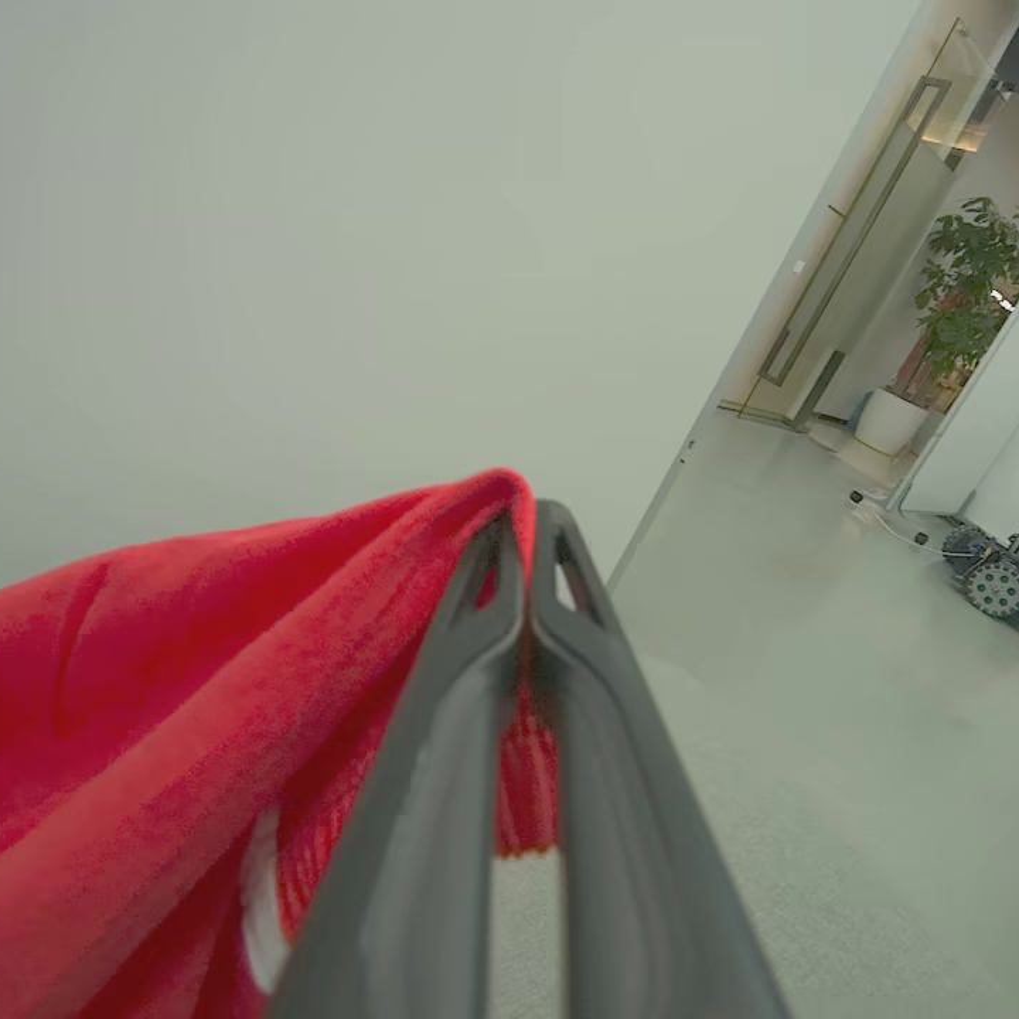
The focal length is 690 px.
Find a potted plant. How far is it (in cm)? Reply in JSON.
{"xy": [982, 242], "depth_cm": 356.6}
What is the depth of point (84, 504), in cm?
55.6
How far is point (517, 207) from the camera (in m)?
0.585
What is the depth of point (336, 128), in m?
0.492
